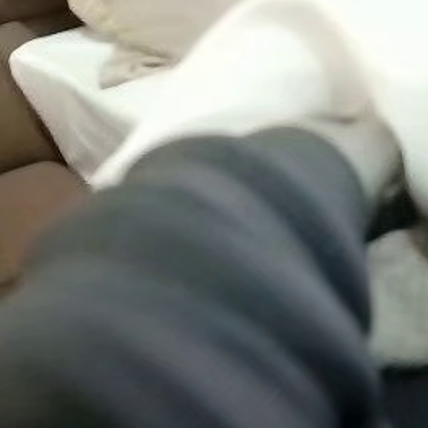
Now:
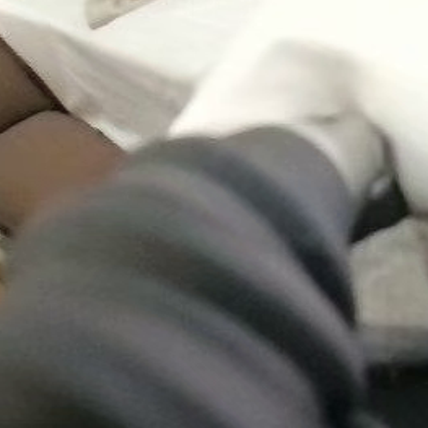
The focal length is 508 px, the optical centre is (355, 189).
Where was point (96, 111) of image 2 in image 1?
[92, 166]
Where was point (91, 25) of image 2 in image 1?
[102, 85]
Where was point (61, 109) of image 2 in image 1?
[61, 161]
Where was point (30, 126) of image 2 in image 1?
[27, 173]
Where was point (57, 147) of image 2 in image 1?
[46, 197]
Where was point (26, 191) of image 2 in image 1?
[1, 237]
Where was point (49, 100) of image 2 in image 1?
[52, 150]
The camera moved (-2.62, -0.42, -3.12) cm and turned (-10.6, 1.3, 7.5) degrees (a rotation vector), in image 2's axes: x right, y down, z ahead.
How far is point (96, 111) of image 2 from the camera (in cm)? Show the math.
In image 1: (92, 166)
Lens distortion: too large to triangulate
Depth ≈ 69.2 cm
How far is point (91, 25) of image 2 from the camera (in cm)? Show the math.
In image 1: (102, 85)
Lens distortion: too large to triangulate
Depth ≈ 63.1 cm
